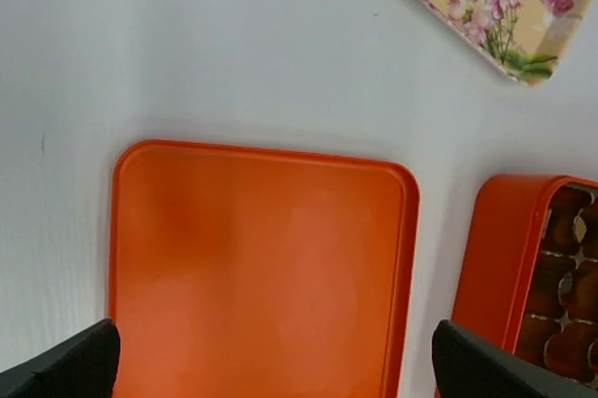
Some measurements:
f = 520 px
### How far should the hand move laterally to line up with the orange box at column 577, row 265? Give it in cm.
19.7 cm to the right

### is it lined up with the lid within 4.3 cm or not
nope

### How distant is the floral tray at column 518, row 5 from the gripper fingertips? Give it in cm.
approx. 30.9 cm

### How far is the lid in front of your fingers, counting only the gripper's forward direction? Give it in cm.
approx. 11.9 cm

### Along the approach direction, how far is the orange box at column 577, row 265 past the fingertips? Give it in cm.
approx. 13.5 cm

